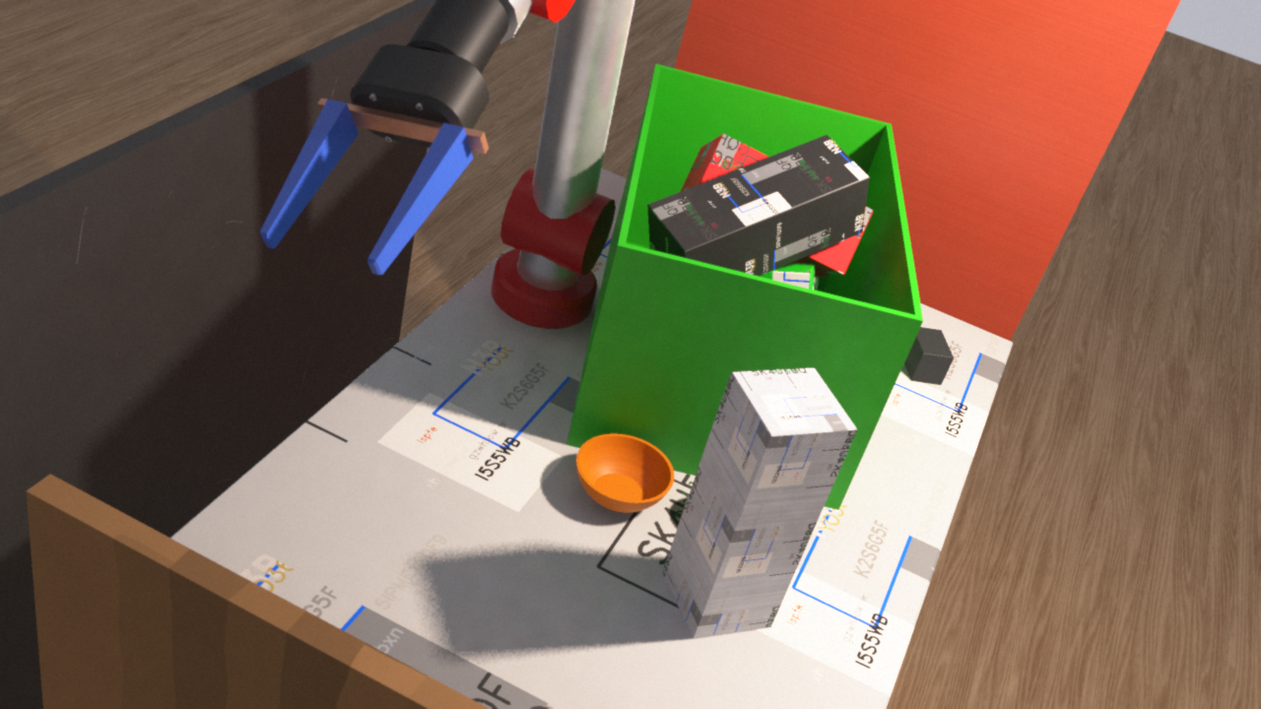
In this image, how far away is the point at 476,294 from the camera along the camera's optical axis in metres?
1.318

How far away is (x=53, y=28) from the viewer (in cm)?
311.2

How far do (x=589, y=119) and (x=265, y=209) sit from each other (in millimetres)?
435

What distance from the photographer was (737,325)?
1.067 m

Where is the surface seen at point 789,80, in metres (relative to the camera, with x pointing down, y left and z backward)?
(-0.367, -0.213, -1.692)

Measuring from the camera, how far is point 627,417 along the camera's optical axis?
1135 millimetres

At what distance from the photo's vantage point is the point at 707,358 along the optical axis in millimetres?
1090

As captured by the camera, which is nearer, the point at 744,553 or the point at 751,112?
the point at 744,553

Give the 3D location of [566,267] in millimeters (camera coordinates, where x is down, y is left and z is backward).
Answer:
(-87, 64, -1268)

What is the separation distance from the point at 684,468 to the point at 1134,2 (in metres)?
0.808

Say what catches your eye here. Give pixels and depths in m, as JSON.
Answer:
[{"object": "block", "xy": [929, 357], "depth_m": 1.353}, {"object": "bowl", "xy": [624, 472], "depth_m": 1.141}]

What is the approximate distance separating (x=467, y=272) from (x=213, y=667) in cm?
190.3

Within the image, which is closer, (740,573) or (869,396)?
(740,573)

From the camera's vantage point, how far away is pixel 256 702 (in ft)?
2.654

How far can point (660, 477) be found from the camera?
112.6 cm

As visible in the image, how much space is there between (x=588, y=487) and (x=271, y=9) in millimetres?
2779

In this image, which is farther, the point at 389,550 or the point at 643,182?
the point at 643,182

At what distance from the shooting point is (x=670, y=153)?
1393mm
